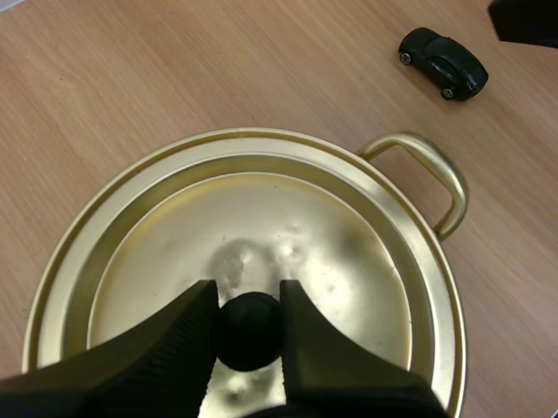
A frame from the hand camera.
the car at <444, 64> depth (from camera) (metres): 0.24
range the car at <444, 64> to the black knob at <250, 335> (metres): 0.23
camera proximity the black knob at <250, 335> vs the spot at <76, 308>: black knob at <250, 335>
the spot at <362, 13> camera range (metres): 0.27
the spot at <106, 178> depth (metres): 0.22
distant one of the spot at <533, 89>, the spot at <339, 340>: spot at <533, 89>
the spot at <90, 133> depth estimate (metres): 0.23
